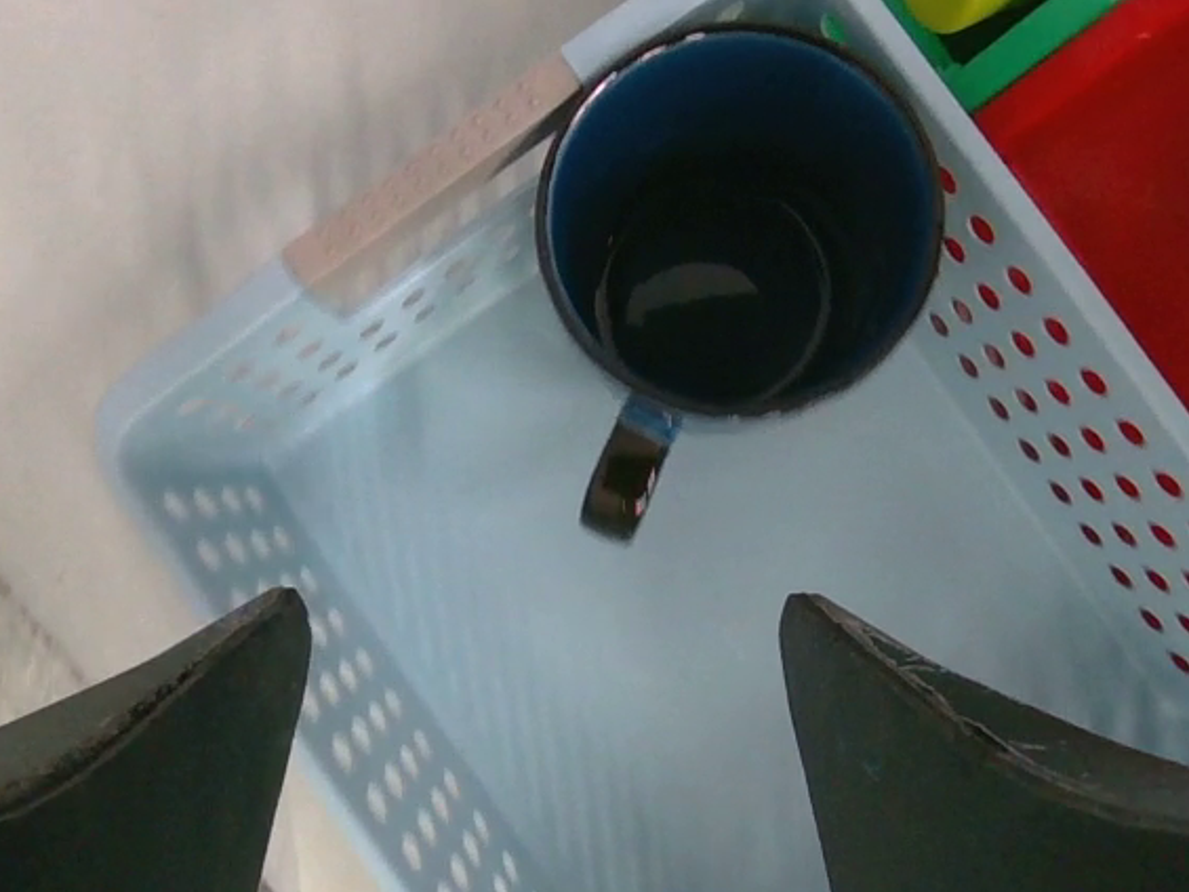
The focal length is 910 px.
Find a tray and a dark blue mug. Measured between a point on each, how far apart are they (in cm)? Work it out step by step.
Tray: at (350, 442), depth ≈ 29.2 cm
Dark blue mug: at (739, 190), depth ≈ 27.3 cm
Gap in the image plane ≈ 14.3 cm
Depth gap = 29.2 - 27.3 = 1.9 cm
Distance = √(gap in the image plane² + depth gap²) = √(14.3² + 1.9²) = 14.4 cm
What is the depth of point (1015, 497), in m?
0.282
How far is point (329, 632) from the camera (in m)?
0.259
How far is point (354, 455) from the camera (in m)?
0.292
